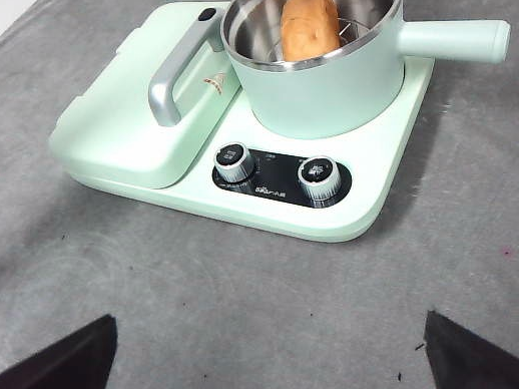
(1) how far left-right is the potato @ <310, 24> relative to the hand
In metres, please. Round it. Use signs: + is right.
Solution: +0.03
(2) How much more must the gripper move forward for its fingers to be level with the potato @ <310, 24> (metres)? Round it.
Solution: 0.31
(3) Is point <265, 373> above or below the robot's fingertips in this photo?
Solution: below
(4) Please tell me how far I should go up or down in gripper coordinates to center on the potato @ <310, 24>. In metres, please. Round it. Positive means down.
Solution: -0.09
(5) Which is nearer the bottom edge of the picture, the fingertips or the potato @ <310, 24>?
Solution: the fingertips
